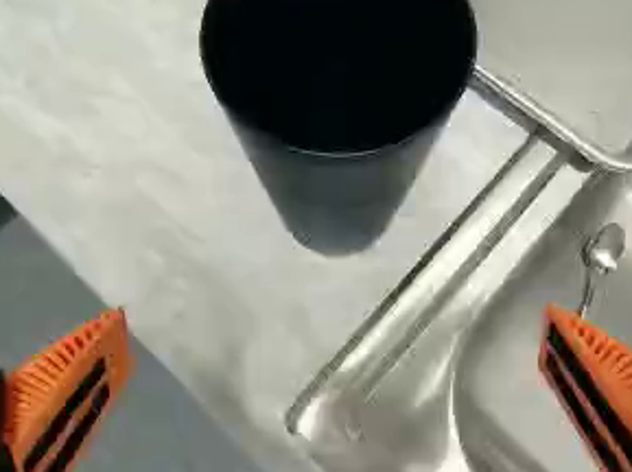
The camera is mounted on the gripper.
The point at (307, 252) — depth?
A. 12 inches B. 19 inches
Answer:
A
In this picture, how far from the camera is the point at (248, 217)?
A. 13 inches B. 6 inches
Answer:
A
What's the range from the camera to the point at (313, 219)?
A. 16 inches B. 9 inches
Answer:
B
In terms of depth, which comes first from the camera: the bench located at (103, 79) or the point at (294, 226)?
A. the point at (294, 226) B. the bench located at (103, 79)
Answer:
A
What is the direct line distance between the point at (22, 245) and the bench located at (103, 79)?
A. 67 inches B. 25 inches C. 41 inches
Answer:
C
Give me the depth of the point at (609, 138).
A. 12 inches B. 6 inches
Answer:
A
